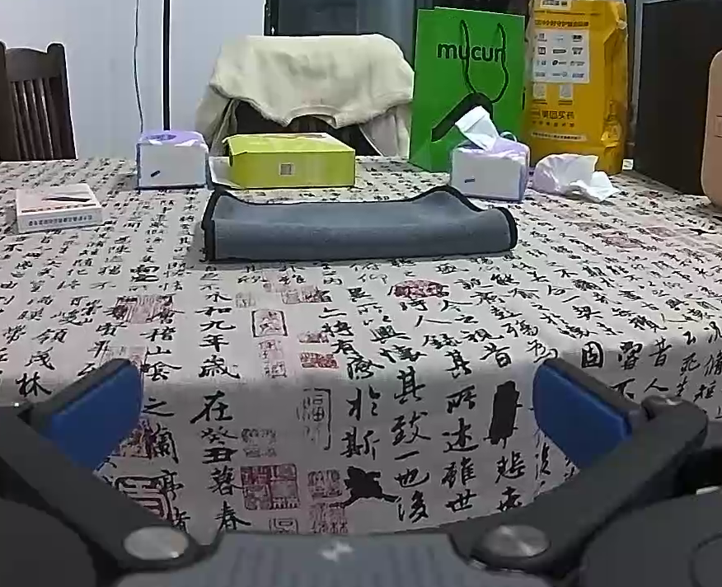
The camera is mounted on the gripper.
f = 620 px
Of the white box @ (58, 206) and the yellow-green box @ (290, 159), which has the smaller depth? Tell me briefly. That would be the white box.
Is the grey towel @ (355, 228) at a shallower depth than the table @ (259, 322)? Return a boolean. false
The spot at pixel (178, 8) to the grey towel @ (355, 228), how far? Tell me briefly. My estimate is 1885 mm.
What is the distance between the camera and the spot at pixel (335, 272)? Tell me briefly. About 524 mm from the camera.
between the spot at pixel (649, 557) and the spot at pixel (169, 28) which is further from camera
Tell me briefly. It's the spot at pixel (169, 28).
Let me check the distance from the yellow-green box @ (290, 159) to the table @ (259, 322). Tell me briefly. They're about 449 mm apart.
Distance of the spot at pixel (178, 8) from camera < 1000 mm? Return a boolean. false
Need the closer of the spot at pixel (163, 472) and the spot at pixel (699, 433) to the camera. Tell me briefly. The spot at pixel (699, 433) is closest.
